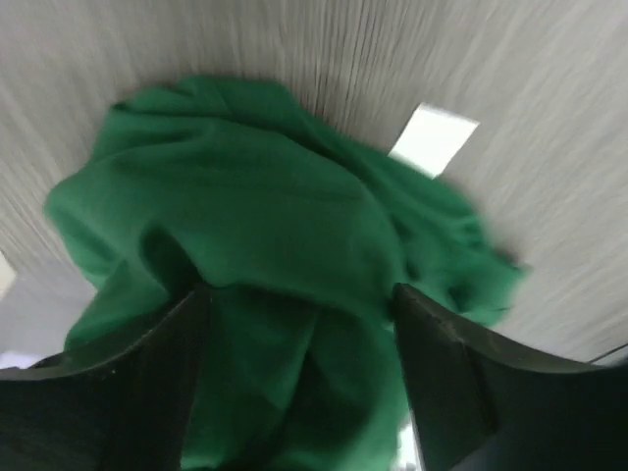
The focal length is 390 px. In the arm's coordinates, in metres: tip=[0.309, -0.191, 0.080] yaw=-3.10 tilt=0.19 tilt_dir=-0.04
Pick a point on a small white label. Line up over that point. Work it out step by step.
Small white label: at (435, 134)
Spot straight below the gripper: (306, 284)
Gap right in the picture: about 0.042 m
Gap up in the picture: about 0.033 m
Picture right, in the arm's axes = (cos(yaw), sin(yaw)) = (cos(-3.10), sin(-3.10)) = (-0.999, -0.042)
Picture up, in the arm's axes = (-sin(yaw), cos(yaw)) = (0.042, -0.999)
Move = gap right * picture right + gap up * picture up = 0.042 * (-0.999, -0.042) + 0.033 * (0.042, -0.999) = (-0.041, -0.035) m
New position = tip + move = (0.309, -0.191) + (-0.041, -0.035) = (0.268, -0.226) m
Distance to move = sqrt((-0.041)^2 + (-0.035)^2) = 0.054 m
Already lined up (within 0.02 m)? 0.054 >= 0.02, so no
